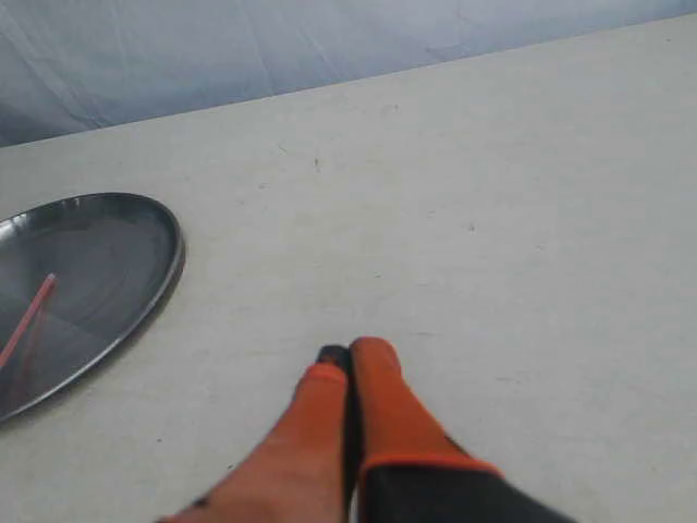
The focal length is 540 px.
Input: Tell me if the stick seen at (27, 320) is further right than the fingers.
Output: no
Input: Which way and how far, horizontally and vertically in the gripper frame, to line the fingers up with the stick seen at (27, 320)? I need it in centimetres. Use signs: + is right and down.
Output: (-23.6, 12.3)
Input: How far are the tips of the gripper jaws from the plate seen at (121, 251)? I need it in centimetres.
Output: 37.9
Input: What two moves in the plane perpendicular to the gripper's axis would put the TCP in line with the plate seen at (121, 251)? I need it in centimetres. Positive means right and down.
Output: (-18.5, 9.0)
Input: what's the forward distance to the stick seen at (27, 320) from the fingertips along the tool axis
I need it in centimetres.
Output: 25.9
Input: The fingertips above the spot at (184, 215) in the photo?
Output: no
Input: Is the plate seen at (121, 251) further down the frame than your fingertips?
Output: no
